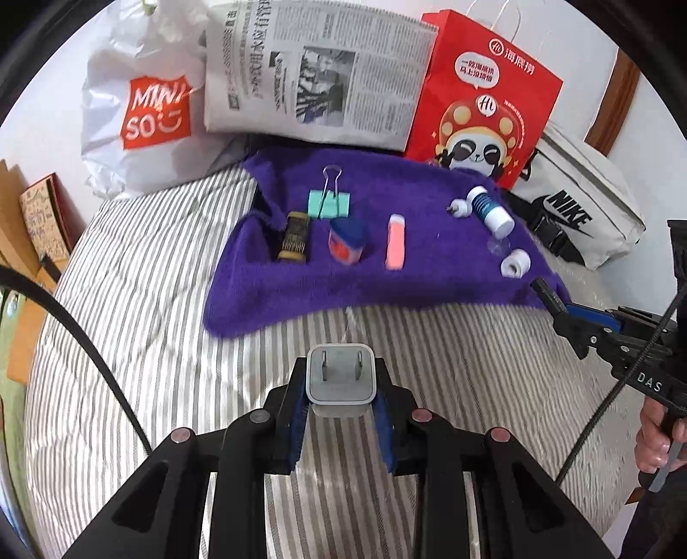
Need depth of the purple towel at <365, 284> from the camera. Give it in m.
0.190 metres
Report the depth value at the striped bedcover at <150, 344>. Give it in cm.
16.2 centimetres
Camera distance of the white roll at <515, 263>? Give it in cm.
24.2 centimetres
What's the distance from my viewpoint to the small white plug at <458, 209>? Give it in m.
0.297 metres
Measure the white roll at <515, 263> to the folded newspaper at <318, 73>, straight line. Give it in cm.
30.9 centimetres
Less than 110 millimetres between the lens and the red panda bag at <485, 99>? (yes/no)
no
